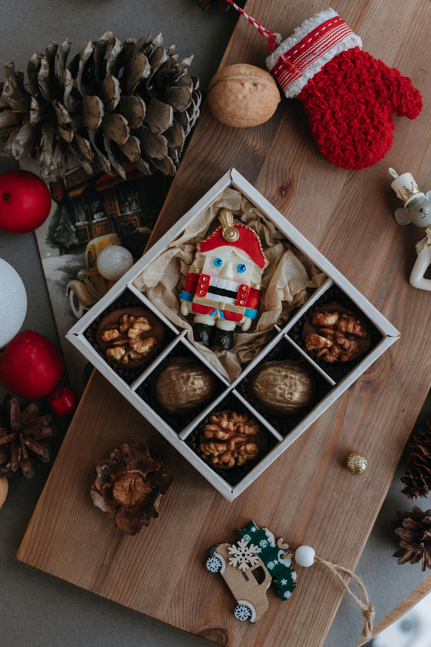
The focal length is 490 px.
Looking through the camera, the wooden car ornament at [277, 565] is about 0.318 metres away.
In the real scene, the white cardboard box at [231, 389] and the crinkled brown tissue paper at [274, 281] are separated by 0.071 metres, point to point.
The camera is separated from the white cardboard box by 0.292 metres.
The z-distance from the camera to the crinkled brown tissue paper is 0.306 metres.
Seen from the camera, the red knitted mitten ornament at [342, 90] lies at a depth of 0.298 metres.
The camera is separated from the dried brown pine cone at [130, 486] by 0.305 metres.
